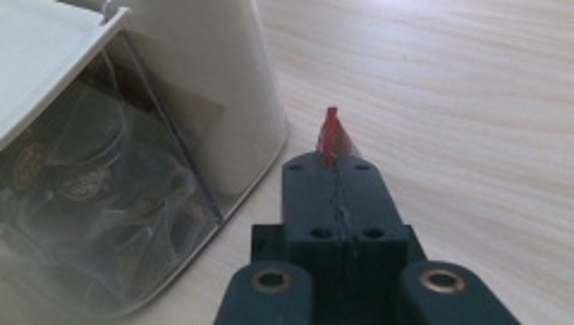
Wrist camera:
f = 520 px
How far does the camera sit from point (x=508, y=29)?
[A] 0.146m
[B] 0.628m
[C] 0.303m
[C]
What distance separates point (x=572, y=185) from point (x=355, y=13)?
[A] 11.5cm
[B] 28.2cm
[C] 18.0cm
[C]
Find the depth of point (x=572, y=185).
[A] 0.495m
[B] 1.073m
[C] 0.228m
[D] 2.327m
[C]
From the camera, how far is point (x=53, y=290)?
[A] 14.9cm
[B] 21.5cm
[B]
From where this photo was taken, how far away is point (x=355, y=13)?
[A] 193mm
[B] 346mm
[B]
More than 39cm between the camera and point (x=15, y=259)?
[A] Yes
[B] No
[B]
